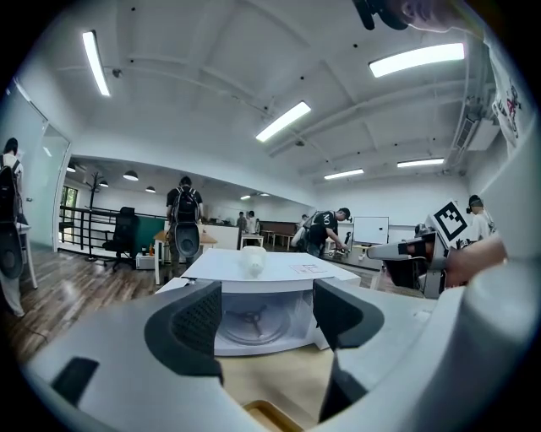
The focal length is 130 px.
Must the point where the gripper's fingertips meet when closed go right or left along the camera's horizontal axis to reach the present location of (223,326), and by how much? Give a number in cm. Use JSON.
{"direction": "left", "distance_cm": 14.2}

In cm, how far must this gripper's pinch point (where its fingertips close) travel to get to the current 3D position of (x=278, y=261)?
31.5

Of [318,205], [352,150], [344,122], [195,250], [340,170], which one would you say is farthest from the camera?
[318,205]

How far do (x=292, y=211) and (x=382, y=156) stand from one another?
4.349 meters

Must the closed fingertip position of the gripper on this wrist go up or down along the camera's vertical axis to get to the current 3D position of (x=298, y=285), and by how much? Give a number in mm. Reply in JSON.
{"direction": "down", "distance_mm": 103}

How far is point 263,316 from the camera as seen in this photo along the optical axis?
37.1 centimetres

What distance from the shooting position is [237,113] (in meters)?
2.660

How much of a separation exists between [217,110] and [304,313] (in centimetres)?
398.5

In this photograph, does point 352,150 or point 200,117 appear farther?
point 352,150

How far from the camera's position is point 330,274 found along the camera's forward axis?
31.2 cm

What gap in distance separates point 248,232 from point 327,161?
12.831 ft

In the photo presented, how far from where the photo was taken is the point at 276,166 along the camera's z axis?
4330mm

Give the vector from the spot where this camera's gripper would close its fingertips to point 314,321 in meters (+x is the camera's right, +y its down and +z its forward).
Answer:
(0.118, 0.234, 0.171)

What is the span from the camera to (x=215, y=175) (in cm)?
308.1

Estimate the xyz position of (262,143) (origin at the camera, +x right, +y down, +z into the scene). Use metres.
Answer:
(-0.210, -2.405, 3.767)

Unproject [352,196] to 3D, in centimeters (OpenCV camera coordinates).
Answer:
(346.9, -88.1, 469.4)

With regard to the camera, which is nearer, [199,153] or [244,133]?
[199,153]

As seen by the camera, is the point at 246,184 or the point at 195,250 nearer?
the point at 195,250

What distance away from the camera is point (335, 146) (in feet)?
10.927

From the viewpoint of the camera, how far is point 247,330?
0.299 m

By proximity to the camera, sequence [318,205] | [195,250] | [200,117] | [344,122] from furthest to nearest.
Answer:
[318,205], [200,117], [344,122], [195,250]

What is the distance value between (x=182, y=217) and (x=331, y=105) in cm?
359.0

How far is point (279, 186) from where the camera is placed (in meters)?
4.406

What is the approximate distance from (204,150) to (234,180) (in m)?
1.110

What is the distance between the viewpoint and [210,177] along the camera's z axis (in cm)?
300.4

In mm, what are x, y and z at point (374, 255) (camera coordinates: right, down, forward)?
(197, 71, 193)

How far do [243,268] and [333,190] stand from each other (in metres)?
6.038
